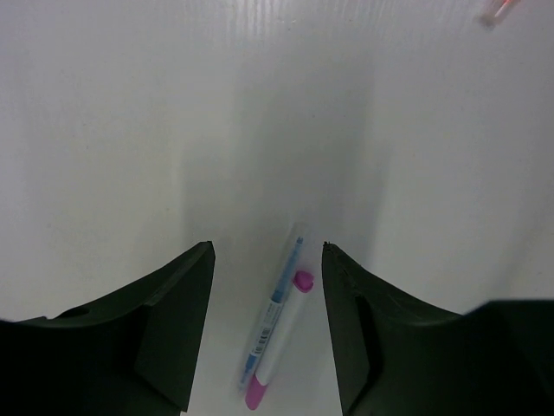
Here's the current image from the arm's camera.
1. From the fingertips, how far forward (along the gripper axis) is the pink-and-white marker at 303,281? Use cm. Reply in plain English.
The fingertips would draw even with the pink-and-white marker at 303,281 after a forward move of 1.6 cm.
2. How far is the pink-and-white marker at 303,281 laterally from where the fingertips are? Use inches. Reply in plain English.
The TCP must translate sideways to align with the pink-and-white marker at 303,281, by 0.8 in right.
